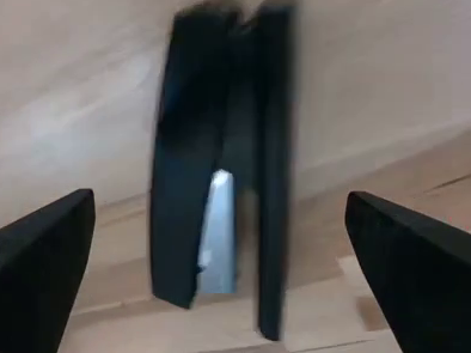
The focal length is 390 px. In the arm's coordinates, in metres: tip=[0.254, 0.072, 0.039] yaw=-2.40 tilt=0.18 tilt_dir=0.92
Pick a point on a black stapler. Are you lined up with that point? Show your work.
Black stapler: at (222, 138)
Where the gripper would land: (228, 183)
Gap right in the picture ≈ -0.002 m
Gap up in the picture ≈ 0.017 m
Picture right, in the arm's axes = (cos(yaw), sin(yaw)) = (cos(-2.40), sin(-2.40)) = (-0.737, -0.675)
Picture up, in the arm's axes = (-sin(yaw), cos(yaw)) = (0.675, -0.737)
Move = gap right * picture right + gap up * picture up = -0.002 * (-0.737, -0.675) + 0.017 * (0.675, -0.737) = (0.013, -0.011) m
New position = tip + move = (0.254, 0.072) + (0.013, -0.011) = (0.267, 0.061) m
Length of the move = sqrt(0.013^2 + (-0.011)^2) = 0.017 m
Lined up (within 0.02 m)? 0.017 < 0.02, so yes
